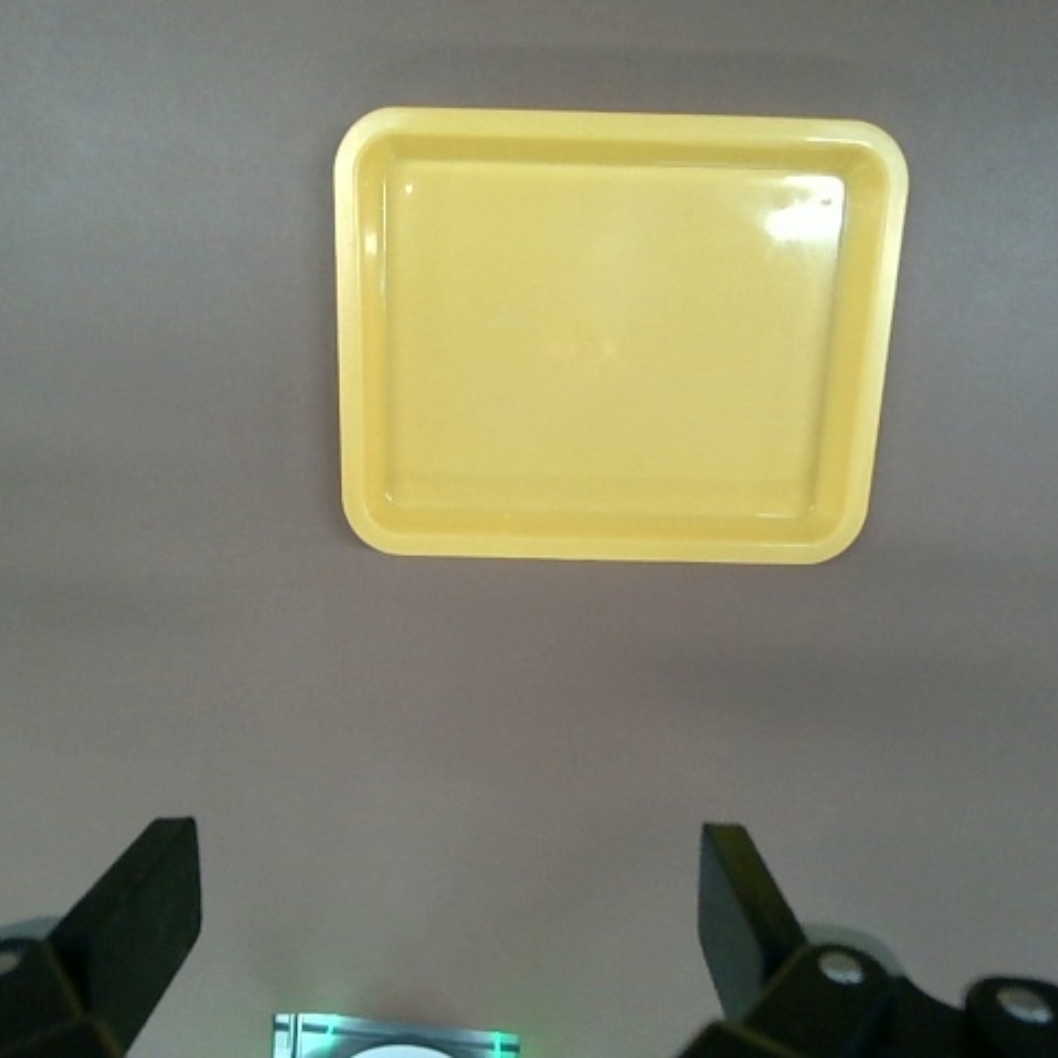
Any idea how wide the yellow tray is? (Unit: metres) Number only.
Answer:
0.330
